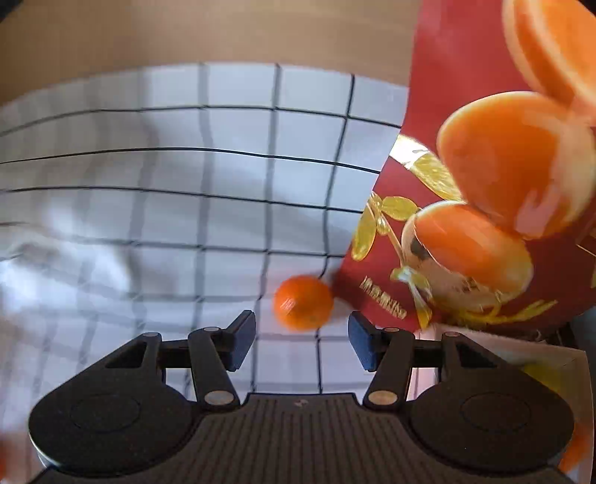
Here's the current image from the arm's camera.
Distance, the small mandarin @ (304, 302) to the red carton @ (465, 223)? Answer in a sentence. The 3D distance between the small mandarin @ (304, 302) and the red carton @ (465, 223) comes to 111 mm.
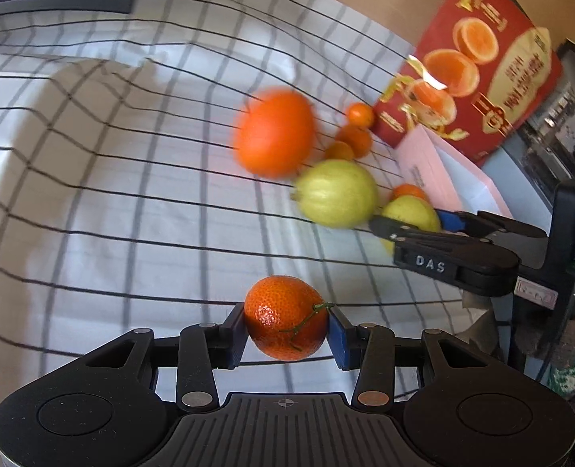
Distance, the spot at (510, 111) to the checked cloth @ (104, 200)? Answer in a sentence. The 3D distance between the spot at (510, 111) and the checked cloth @ (104, 200) comes to 583 mm.
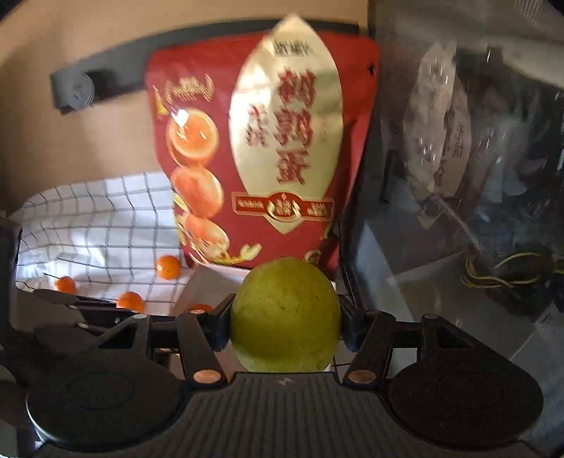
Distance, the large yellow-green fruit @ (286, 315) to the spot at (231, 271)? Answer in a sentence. The 3D distance between the large yellow-green fruit @ (286, 315) and the spot at (231, 271) comes to 272 mm.
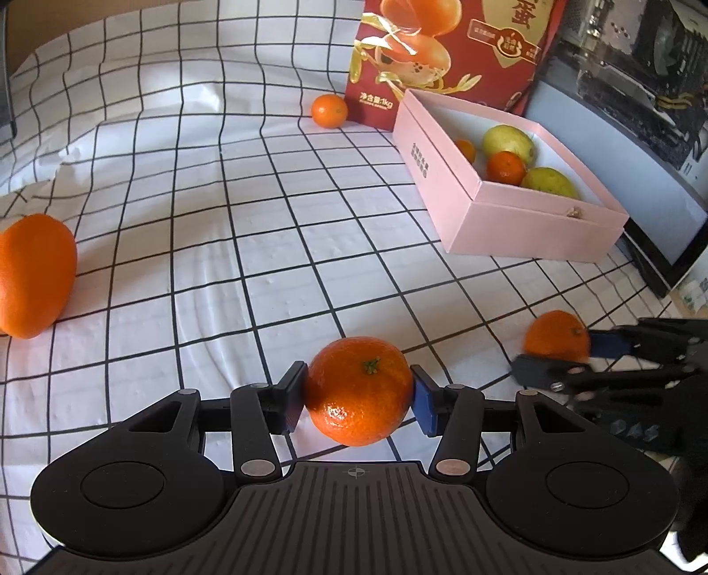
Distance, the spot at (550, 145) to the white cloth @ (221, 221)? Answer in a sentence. The 3D distance between the spot at (550, 145) and the white cloth @ (221, 221) comes to 396 mm.
